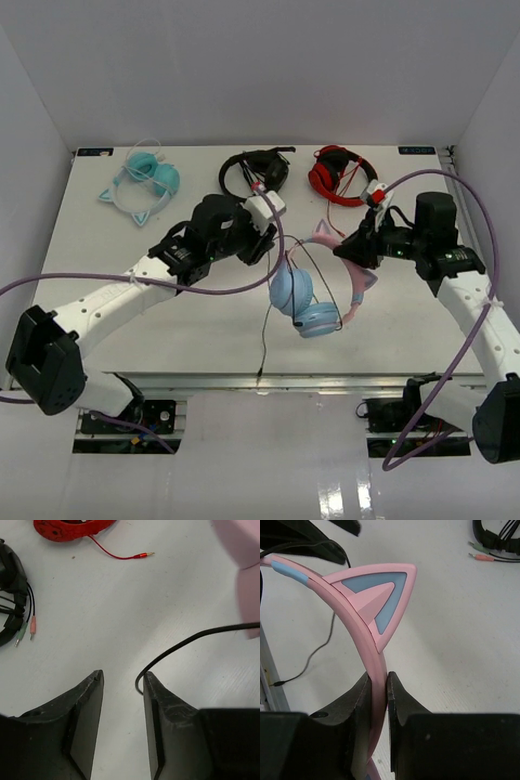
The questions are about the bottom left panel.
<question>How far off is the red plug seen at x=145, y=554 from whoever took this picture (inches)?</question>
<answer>15.3</answer>
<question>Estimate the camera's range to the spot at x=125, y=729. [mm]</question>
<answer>327</answer>
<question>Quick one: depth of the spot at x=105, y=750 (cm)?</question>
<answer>32.3</answer>
